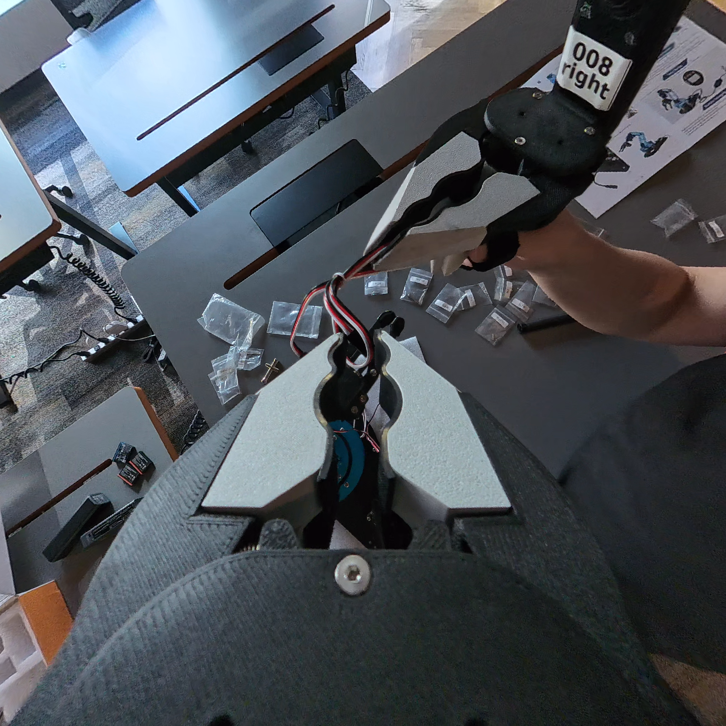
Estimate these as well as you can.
- Compute the depth of the black rod at (x=546, y=324) in camera coordinates.
- approximately 49.2 centimeters
- Hey, which is nearer the camera, the dark table at (x=511, y=393) or the blue disc at (x=348, y=455)?
- the blue disc
- If I'm looking through this camera, how far away is the printed sheet at (x=667, y=98)?
- approximately 54.9 centimeters
- Find the distance between the spot at (x=221, y=213) and the camera.
- approximately 59.1 centimeters
- Checking: how far is the spot at (x=150, y=1) from my camera right now?
- approximately 125.6 centimeters
- Which is farther from the spot the photo was taken from, the spot at (x=46, y=587) or the spot at (x=503, y=480)?
- the spot at (x=46, y=587)
- Is distance camera to the spot at (x=611, y=249) smaller than 10 centimeters? Reply YES or NO.
- NO
